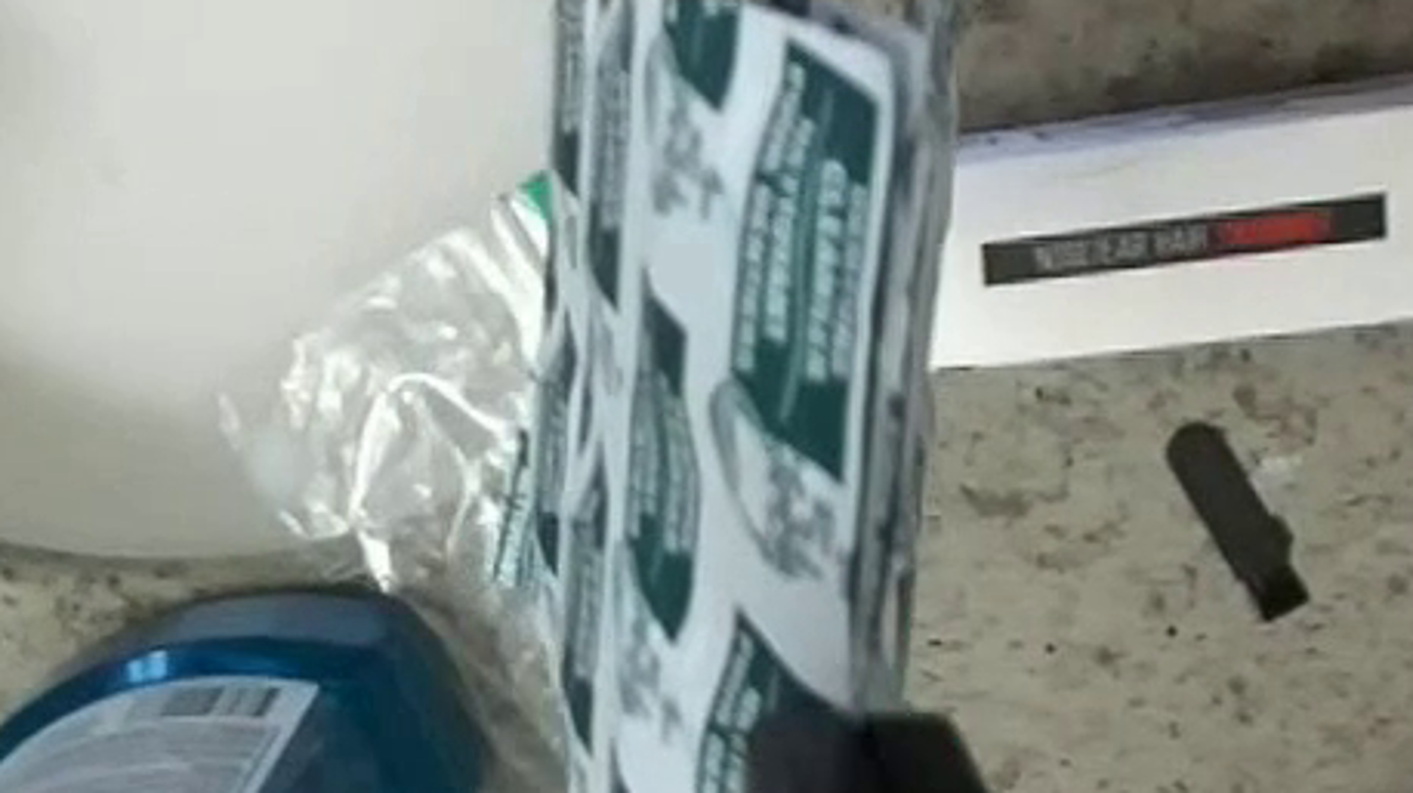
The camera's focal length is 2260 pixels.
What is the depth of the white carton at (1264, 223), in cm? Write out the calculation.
True size ≈ 4.5 cm
Edge pixels: (1250, 101), (1278, 334)
Apparent size = √((1278 - 1250)² + (334 - 101)²) = 235 px
Depth = focal length × true size / apparent size = 2260 × 4.5 / 235 = 43.3 cm
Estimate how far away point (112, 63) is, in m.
0.515
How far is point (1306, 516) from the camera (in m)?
0.494
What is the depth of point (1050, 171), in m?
0.439
